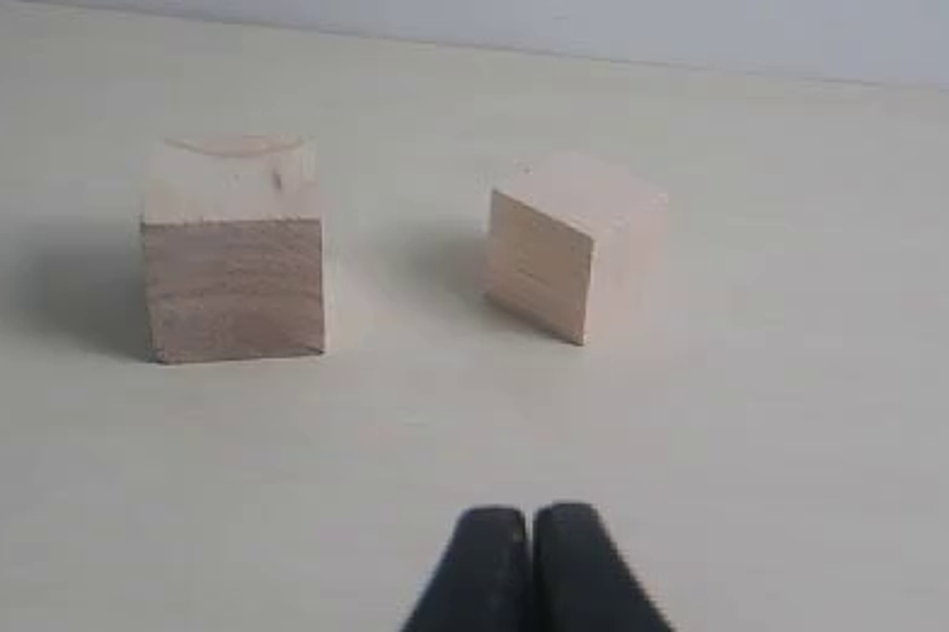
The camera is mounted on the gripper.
Right now, the second-largest cube near (236, 248) is 11.9 inches from the gripper tips.
